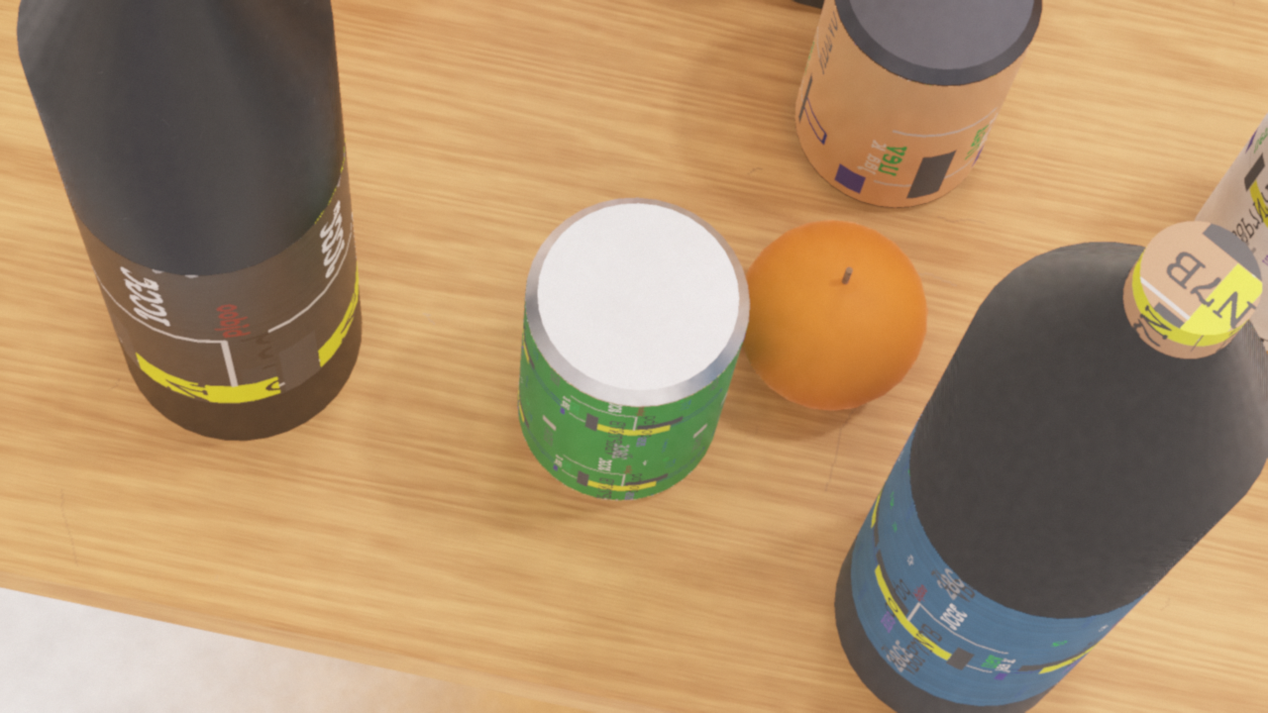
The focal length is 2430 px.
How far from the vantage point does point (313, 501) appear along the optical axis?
2.876 feet

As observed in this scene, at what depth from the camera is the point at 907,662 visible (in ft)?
2.665

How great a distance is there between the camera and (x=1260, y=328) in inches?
35.57

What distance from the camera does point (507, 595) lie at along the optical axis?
2.851ft

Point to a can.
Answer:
(628, 347)

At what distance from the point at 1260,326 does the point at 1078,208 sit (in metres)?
0.085

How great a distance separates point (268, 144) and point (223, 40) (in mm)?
39

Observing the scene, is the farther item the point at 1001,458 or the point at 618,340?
the point at 618,340

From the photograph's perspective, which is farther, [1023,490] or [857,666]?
[857,666]

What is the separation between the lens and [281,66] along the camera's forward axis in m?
0.665

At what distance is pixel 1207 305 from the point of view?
0.586 meters

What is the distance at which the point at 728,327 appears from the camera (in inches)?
31.22

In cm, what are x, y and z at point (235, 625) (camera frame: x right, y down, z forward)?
(-14.3, 9.6, 86.9)

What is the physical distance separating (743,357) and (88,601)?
0.256m

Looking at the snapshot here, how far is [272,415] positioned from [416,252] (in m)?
0.091

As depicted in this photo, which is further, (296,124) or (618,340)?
(618,340)

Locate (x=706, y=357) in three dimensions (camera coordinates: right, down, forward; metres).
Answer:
(0.024, 0.000, 0.789)

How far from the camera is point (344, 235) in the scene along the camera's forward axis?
0.790 m
